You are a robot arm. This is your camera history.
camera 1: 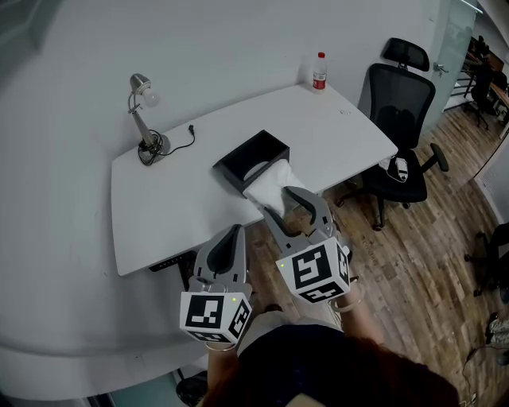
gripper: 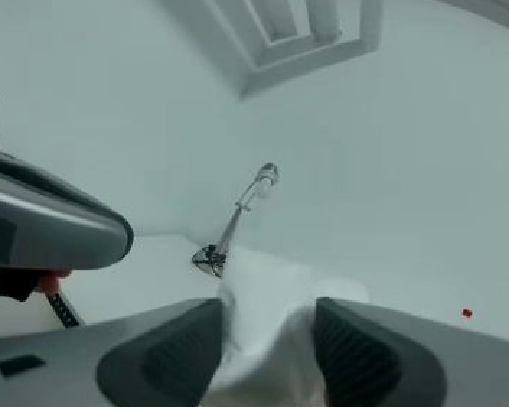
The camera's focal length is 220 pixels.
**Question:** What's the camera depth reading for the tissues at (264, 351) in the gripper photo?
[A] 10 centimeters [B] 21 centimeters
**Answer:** [A]

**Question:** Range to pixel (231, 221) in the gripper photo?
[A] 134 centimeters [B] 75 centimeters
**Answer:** [B]

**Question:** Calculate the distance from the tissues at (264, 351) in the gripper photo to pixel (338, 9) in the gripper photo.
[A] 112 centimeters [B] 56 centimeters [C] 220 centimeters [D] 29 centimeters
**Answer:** [A]

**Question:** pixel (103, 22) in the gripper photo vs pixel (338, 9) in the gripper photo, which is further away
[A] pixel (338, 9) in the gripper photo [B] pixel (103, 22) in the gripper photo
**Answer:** [A]

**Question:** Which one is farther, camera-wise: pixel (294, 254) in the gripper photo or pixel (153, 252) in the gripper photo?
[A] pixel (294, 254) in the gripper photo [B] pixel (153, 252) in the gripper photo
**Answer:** [A]

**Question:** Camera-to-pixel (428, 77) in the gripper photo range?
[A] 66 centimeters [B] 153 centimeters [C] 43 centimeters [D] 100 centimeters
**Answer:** [A]

